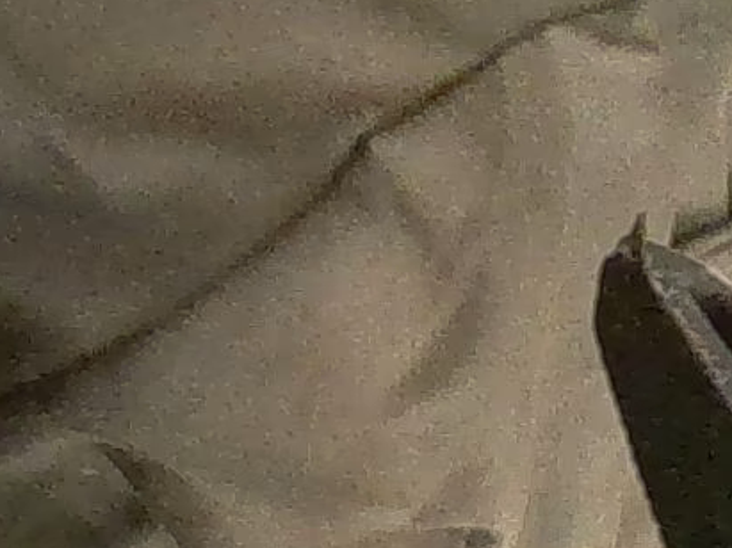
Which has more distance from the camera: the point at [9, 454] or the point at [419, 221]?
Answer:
point at [419, 221]
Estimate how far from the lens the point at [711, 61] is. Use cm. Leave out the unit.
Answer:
24.9
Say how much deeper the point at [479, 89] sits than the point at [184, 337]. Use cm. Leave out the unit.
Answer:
2.8
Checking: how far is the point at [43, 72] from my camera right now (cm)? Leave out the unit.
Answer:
12.7
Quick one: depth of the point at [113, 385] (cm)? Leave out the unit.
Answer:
13.4
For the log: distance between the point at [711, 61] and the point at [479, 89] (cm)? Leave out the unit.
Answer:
9.9
